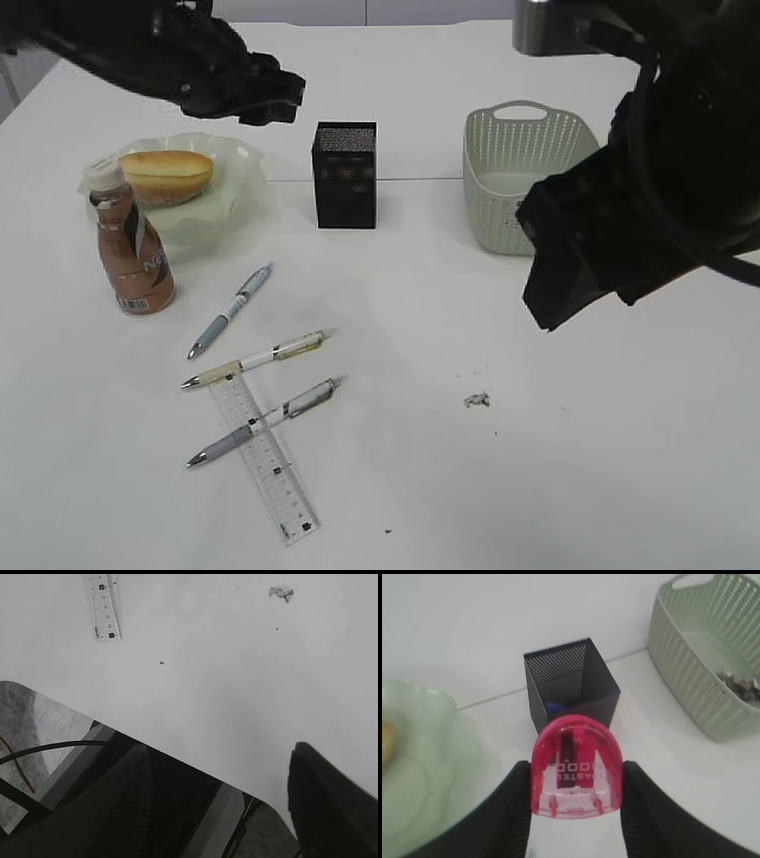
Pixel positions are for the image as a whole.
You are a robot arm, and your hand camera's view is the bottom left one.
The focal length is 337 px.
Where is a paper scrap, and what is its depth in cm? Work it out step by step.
Location: (281, 593)
Opposite edges: (270, 588), (291, 597)
Size in the image = sqrt((291 - 270)^2 + (597 - 588)^2) = 23 px
Actual size: about 2.3 cm
Depth = focal length * actual size / size in the image = 337 * 2.3 / 23 = 33.7 cm
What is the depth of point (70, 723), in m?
1.171
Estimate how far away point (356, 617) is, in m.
0.328
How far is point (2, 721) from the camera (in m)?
1.211
